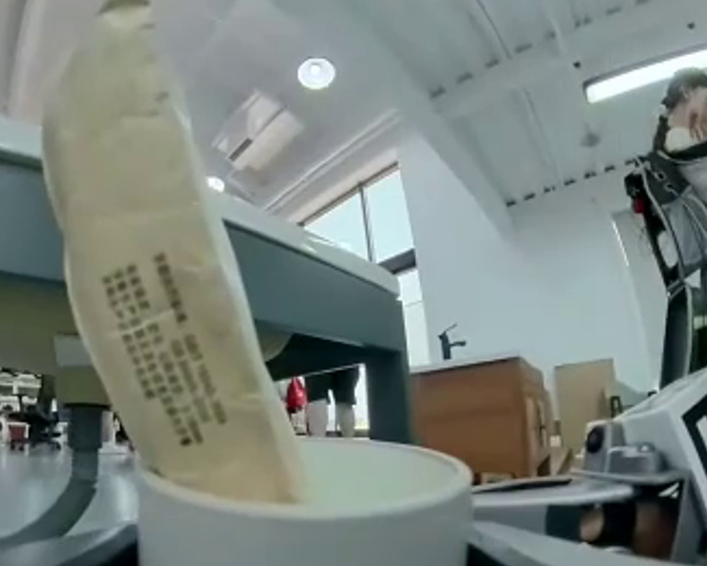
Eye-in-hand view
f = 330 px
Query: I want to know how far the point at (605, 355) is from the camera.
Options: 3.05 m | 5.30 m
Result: 3.05 m
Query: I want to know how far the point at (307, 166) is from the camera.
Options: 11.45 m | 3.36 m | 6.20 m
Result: 6.20 m
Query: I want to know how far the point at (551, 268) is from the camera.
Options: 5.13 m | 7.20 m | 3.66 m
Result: 3.66 m
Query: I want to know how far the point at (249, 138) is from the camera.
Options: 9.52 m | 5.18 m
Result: 5.18 m
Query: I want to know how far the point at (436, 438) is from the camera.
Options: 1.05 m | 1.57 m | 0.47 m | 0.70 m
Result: 1.05 m
